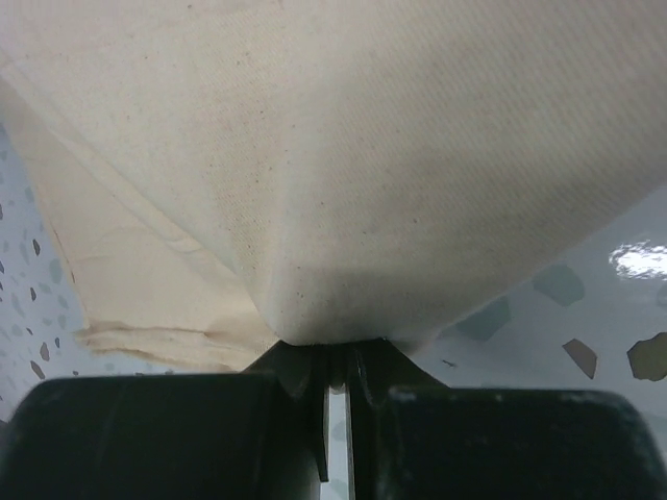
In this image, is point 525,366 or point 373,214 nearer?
point 373,214

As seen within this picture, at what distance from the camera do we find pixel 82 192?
22.9 cm

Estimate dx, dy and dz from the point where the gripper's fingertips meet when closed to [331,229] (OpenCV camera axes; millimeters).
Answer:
(-2, -26, -29)

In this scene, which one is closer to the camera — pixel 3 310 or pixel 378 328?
pixel 378 328

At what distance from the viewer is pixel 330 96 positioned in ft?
0.377

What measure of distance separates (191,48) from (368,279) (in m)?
0.103

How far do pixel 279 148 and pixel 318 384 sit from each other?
0.081 m

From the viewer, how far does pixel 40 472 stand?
1.16 inches

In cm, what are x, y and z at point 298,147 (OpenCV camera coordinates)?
(-1.3, -3.3, 12.4)

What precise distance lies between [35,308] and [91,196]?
15.1 centimetres

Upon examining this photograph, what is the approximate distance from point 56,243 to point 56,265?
0.116 ft

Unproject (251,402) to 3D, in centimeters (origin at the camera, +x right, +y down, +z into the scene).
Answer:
(-0.7, 1.2, 3.4)

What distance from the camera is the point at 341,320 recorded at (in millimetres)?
118

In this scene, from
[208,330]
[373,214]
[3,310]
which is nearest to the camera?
[373,214]

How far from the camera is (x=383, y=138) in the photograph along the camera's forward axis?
11.2cm

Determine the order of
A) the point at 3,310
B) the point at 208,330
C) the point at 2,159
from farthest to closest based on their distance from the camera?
the point at 3,310, the point at 2,159, the point at 208,330

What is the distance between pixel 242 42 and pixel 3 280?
1.075 feet

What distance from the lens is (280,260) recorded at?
0.422ft

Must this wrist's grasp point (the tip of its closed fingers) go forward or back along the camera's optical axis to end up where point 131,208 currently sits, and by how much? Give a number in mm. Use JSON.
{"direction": "forward", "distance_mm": 60}

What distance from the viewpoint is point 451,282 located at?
0.393ft

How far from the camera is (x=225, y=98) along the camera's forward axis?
0.452ft

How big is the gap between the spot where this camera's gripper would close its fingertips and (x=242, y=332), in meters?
0.073

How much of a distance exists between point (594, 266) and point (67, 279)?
0.282m

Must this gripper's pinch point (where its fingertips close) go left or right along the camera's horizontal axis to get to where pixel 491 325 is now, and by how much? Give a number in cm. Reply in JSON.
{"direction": "right", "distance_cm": 5.2}

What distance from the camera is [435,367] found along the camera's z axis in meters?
0.154

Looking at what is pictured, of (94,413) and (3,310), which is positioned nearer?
(94,413)

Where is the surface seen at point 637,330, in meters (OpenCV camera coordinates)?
(0.086, 0.022, 0.117)
